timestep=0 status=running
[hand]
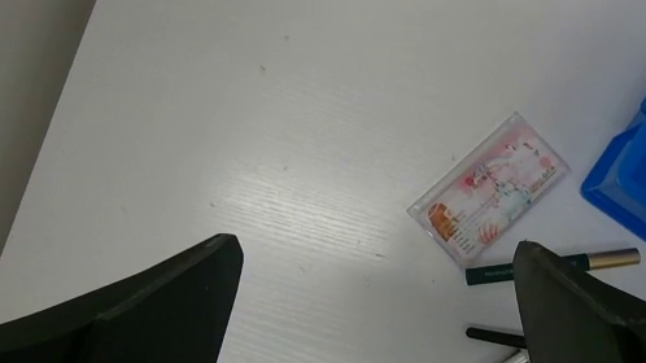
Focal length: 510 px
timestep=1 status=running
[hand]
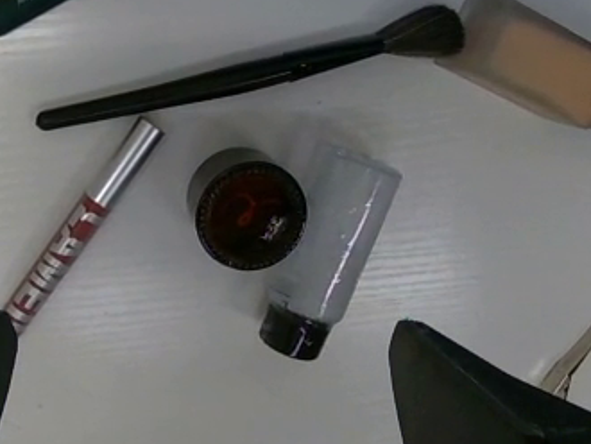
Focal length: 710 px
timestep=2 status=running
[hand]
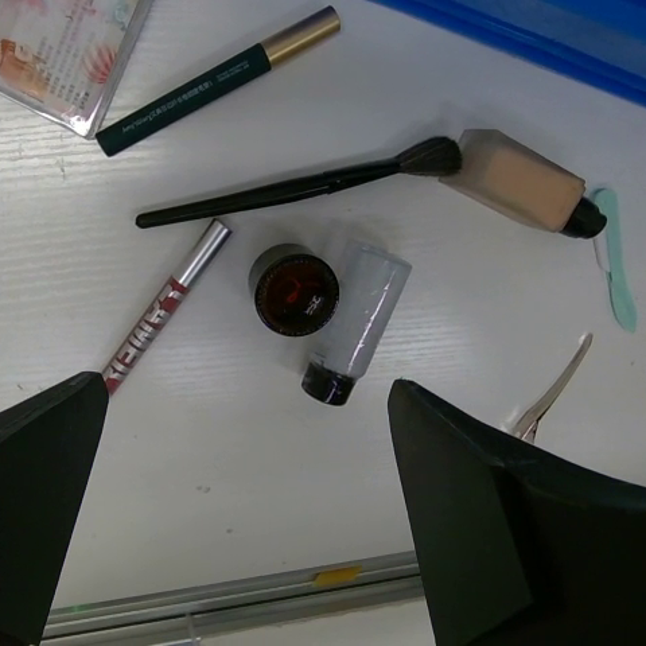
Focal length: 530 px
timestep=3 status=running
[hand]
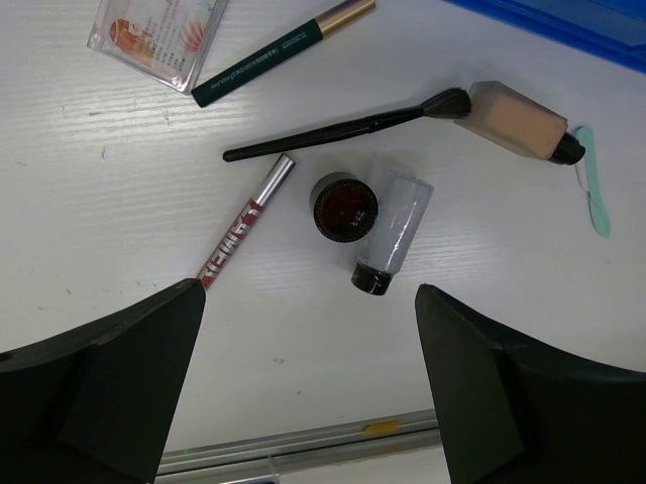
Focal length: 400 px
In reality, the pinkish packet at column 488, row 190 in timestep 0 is 6.1 centimetres wide.
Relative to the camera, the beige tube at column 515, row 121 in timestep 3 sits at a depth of 27.1 centimetres.
